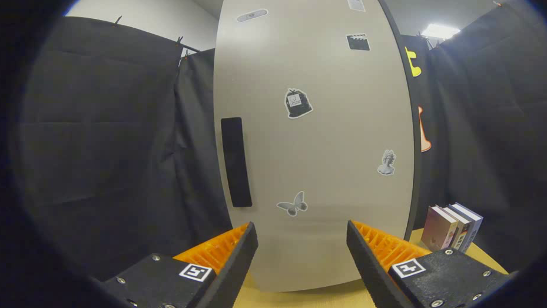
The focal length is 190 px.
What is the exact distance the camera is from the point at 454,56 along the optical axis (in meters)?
0.547

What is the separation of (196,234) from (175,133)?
679mm

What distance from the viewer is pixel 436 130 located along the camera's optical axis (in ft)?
2.370

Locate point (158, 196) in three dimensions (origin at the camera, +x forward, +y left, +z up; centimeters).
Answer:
(89.1, 63.6, -27.1)

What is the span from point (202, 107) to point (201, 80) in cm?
18.3

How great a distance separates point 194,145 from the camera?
970 mm

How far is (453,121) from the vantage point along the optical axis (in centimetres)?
66.1

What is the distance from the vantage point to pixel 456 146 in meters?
0.667

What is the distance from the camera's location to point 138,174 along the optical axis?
79.7 centimetres

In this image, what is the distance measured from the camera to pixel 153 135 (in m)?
0.898

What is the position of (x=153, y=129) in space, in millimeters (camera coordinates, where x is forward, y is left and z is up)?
(900, 659, 136)

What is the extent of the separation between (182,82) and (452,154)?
5.148 feet

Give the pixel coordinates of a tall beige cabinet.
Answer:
(315, 142)

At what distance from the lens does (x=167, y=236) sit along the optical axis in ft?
2.872

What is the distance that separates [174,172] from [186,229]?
15.56 inches
